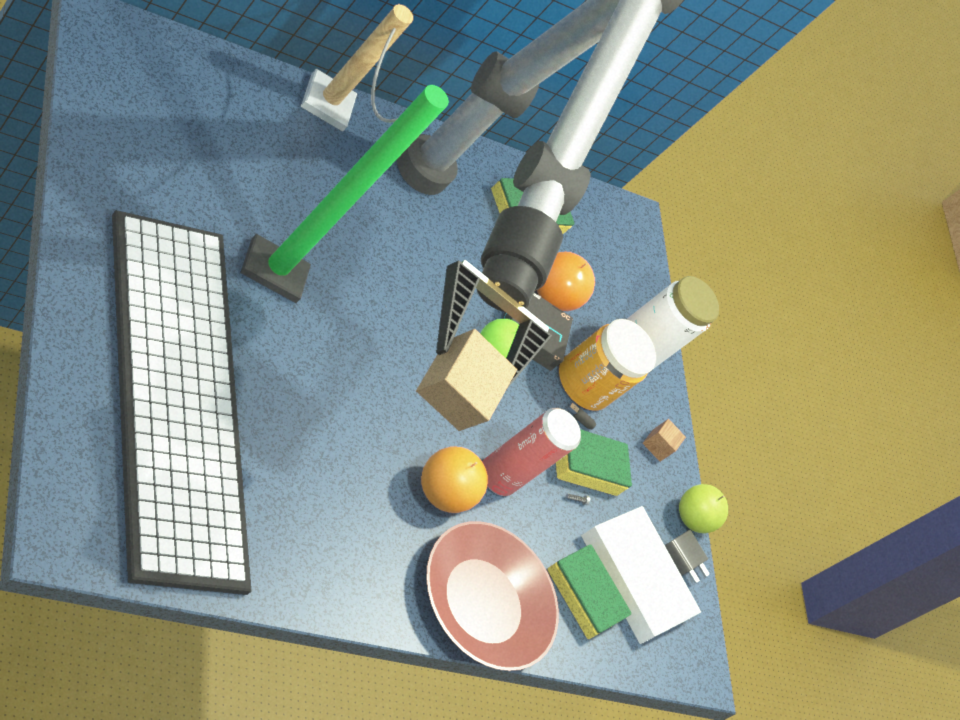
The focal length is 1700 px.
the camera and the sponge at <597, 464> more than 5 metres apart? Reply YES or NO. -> NO.
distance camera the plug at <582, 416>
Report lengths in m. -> Somewhere near 2.12 metres.
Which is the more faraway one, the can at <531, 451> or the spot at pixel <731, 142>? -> The spot at pixel <731, 142> lies farther out.
